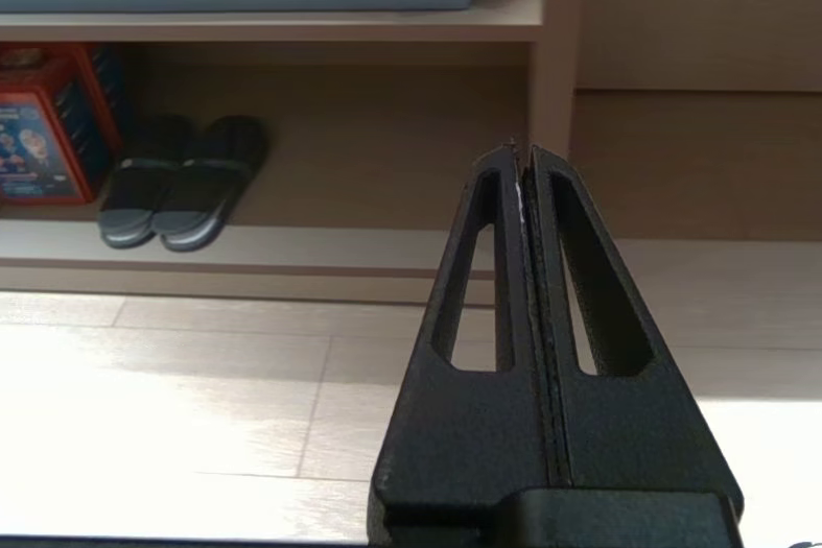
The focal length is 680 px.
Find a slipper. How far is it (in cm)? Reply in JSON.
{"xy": [225, 157], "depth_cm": 102.0}
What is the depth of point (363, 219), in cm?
96.2
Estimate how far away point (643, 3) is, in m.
1.177
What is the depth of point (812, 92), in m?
1.258
